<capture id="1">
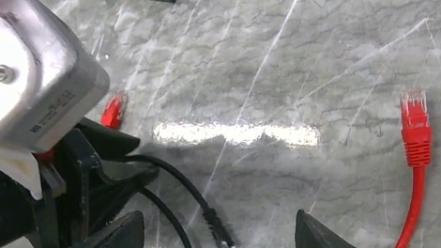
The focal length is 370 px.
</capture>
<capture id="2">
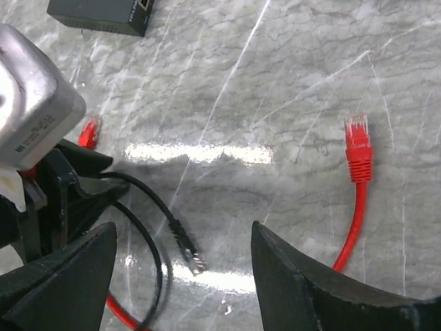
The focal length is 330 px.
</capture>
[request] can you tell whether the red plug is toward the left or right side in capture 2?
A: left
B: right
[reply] B
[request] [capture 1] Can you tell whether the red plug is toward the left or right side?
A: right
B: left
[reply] A
